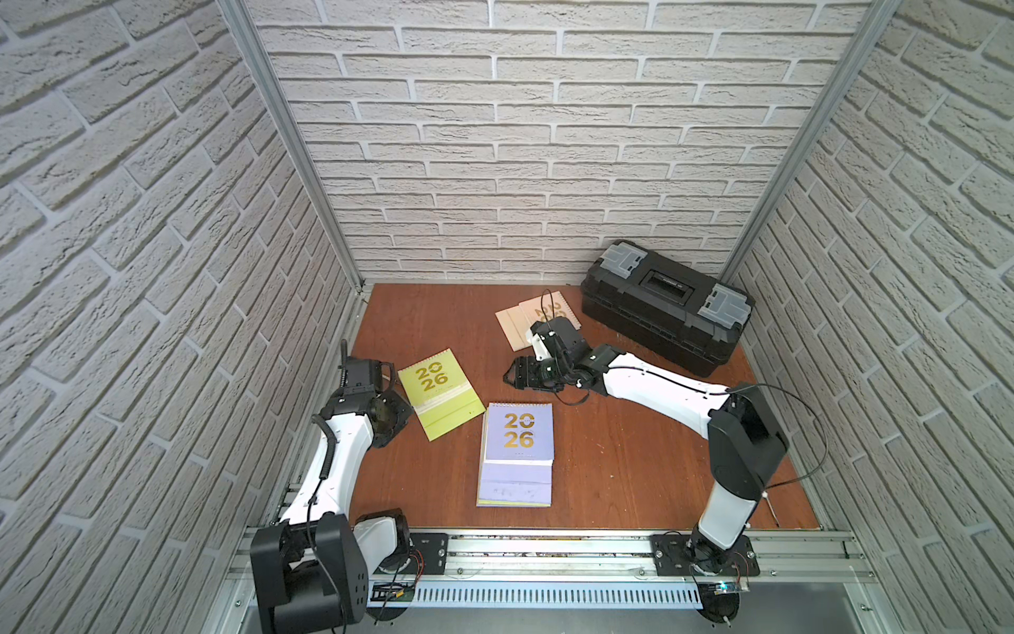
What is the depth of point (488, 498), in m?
0.794
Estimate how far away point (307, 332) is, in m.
0.989
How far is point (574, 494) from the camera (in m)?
0.833
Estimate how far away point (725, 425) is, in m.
0.466
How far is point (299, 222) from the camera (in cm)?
95.4
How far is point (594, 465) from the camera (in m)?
0.875
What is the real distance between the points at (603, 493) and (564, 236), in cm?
70.6
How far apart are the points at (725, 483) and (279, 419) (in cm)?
90.8
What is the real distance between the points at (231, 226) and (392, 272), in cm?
54.5
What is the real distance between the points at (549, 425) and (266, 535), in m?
0.581
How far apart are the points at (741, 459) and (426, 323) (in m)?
0.878
